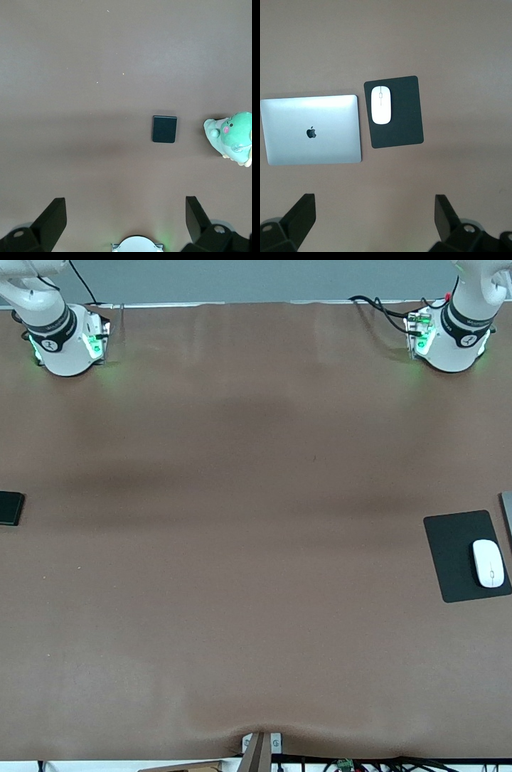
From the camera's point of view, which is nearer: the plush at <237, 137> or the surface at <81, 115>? the plush at <237, 137>
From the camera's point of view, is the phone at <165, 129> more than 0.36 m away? yes
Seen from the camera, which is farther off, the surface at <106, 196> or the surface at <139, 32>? the surface at <106, 196>
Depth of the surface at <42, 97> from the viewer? 0.648 m
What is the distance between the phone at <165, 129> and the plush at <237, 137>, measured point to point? 0.223 m
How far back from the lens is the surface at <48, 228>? 0.122 m
